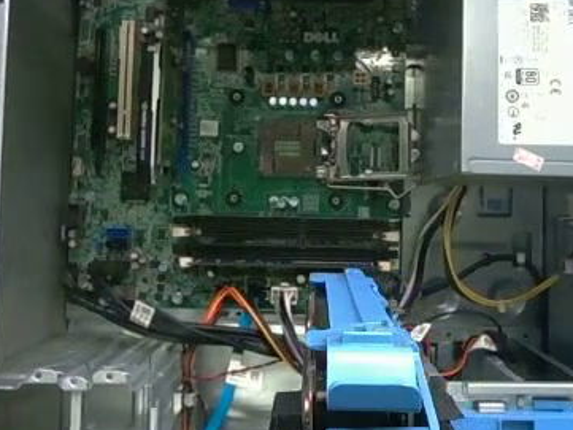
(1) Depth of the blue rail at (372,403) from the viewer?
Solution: Looks like 12.0 centimeters.
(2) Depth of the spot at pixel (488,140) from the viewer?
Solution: Looks like 31.8 centimeters.
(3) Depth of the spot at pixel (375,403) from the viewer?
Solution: Looks like 12.0 centimeters.
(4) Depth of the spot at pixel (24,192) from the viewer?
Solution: Looks like 38.7 centimeters.
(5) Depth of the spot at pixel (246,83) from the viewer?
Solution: Looks like 46.0 centimeters.
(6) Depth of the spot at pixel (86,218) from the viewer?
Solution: Looks like 46.6 centimeters.
